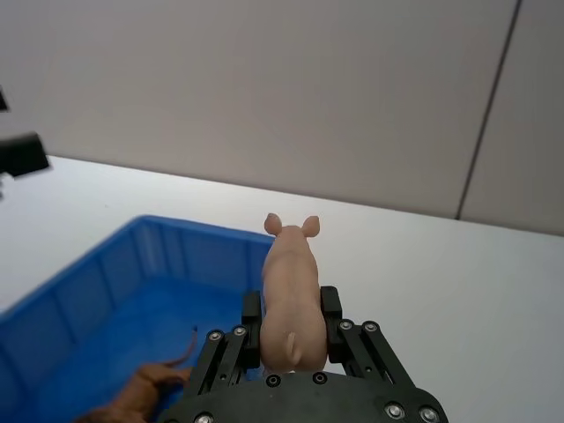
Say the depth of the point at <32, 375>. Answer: The point at <32, 375> sits about 9.9 in away.
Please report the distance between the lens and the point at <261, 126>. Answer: The camera is 20.7 in from the point at <261, 126>.
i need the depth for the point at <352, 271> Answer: I'd say 15.4 in.
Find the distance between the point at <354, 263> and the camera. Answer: 15.9 in.
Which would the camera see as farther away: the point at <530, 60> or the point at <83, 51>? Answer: The point at <83, 51> is further.
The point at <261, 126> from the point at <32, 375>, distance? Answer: 15.8 in or so.
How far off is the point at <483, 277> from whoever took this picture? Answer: About 14.9 in from the camera.
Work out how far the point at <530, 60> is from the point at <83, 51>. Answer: Somewhere around 24.6 in.
